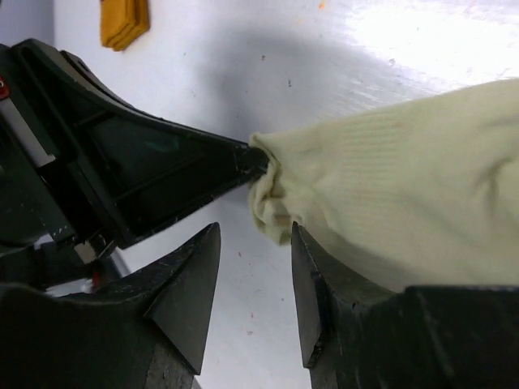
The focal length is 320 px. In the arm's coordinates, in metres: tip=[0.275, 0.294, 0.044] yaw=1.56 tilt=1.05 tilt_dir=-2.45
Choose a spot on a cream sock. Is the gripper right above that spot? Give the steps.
Cream sock: at (411, 182)
Going straight down, the gripper lands at: (297, 222)
Offset right in the image ≈ 0.057 m
Offset up in the image ≈ 0.026 m
Image right, in the arm's axes = (cos(yaw), sin(yaw)) = (cos(1.56), sin(1.56)) = (0.011, 1.000)
Image up, in the arm's axes = (-sin(yaw), cos(yaw)) = (-1.000, 0.011)
Move = offset right × image right + offset up × image up = 0.057 × (0.011, 1.000) + 0.026 × (-1.000, 0.011) = (-0.025, 0.057) m
New position = tip + move = (0.275, 0.294) + (-0.025, 0.057) = (0.250, 0.351) m
Length of the move = √((-0.025)² + 0.057²) = 0.062 m
Lined up (within 0.02 m)? 0.062 ≥ 0.02, so no
